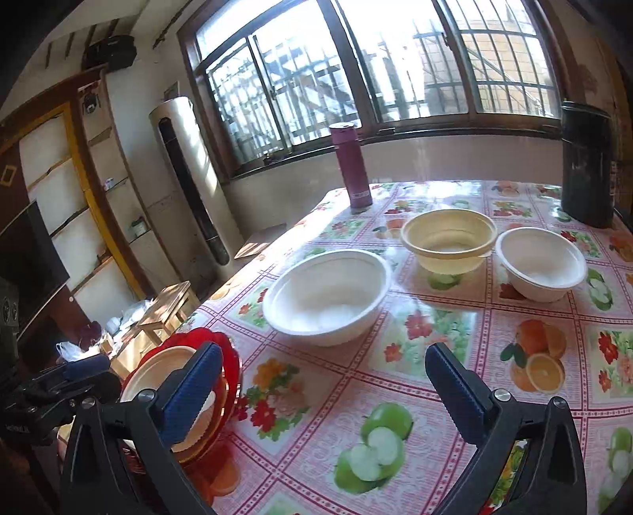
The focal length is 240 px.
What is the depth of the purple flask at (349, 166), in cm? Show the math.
Actual size ≈ 6.3 cm
Opposite edges: (339, 169), (364, 163)
Apparent size = √((364 - 339)² + (169 - 163)²) = 26 px
Depth = focal length × actual size / apparent size = 240 × 6.3 / 26 = 58.2 cm
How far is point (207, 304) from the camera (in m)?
0.408
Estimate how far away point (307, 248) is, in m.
0.498
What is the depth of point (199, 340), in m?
0.270
